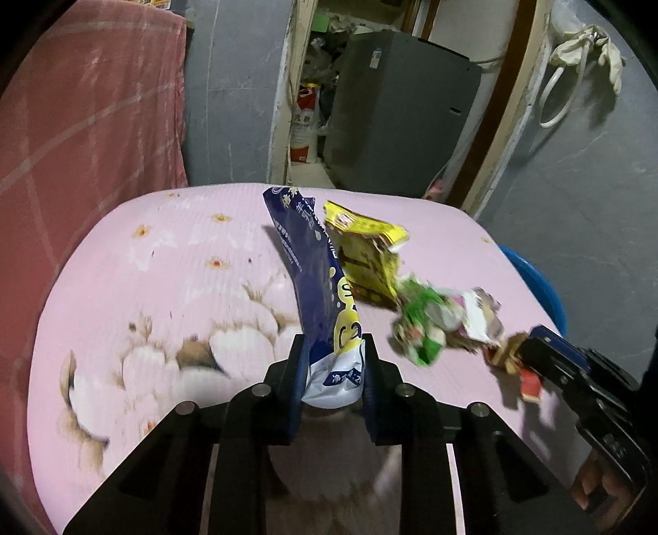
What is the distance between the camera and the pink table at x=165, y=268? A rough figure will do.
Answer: about 14 centimetres
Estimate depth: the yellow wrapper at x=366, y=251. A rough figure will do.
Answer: about 15 centimetres
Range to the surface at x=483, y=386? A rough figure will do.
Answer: about 13 centimetres
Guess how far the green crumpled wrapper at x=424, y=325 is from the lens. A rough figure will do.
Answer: about 13 centimetres
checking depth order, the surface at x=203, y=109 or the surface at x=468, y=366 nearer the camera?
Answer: the surface at x=468, y=366
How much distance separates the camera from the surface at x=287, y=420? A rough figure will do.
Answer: about 7 centimetres
